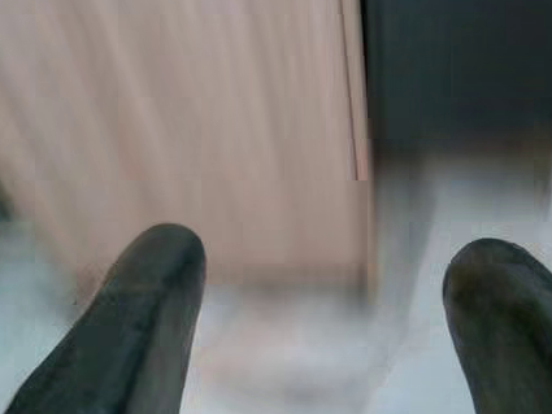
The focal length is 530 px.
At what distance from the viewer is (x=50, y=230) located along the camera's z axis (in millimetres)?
900

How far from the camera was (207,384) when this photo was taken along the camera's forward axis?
84.4 cm

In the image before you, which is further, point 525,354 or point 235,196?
point 235,196

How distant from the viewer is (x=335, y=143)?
72.1cm

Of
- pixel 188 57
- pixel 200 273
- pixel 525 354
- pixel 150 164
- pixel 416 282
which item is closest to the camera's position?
pixel 525 354

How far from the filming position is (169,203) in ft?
2.716

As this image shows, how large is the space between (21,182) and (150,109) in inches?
10.86

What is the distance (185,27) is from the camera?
0.648 metres

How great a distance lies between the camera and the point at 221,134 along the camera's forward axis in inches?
28.96

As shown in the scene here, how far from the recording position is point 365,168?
2.441 feet

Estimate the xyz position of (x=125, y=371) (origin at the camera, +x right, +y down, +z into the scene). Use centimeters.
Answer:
(-1.8, 1.9, 6.1)

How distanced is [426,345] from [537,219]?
396 mm

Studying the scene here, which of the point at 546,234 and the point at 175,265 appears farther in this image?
the point at 546,234

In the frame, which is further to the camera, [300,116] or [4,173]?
[4,173]

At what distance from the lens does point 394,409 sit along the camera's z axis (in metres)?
0.765

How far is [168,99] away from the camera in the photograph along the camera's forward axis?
0.713 meters

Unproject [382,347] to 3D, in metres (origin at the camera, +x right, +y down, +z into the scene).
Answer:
(0.176, 0.232, 0.855)

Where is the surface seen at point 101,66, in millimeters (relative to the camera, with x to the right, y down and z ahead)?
(-224, -181, 697)

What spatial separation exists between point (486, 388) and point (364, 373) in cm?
77.5

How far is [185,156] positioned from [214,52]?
0.167 metres

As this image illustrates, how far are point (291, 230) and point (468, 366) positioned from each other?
734 millimetres

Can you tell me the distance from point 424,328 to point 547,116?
40.1 centimetres

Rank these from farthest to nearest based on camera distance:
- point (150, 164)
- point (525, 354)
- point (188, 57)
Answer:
point (150, 164), point (188, 57), point (525, 354)
